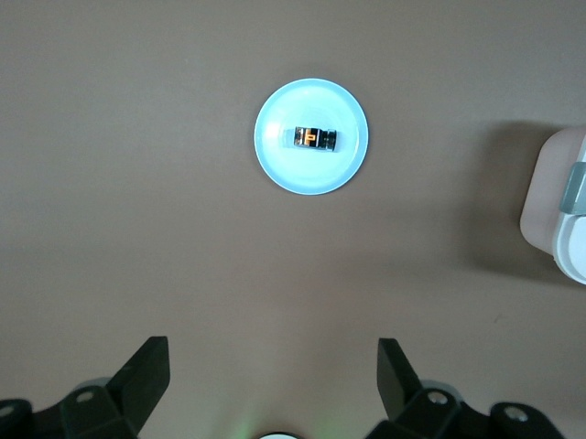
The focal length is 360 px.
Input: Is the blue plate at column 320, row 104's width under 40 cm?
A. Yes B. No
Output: A
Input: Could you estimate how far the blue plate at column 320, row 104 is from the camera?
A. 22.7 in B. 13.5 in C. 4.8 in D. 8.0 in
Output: A
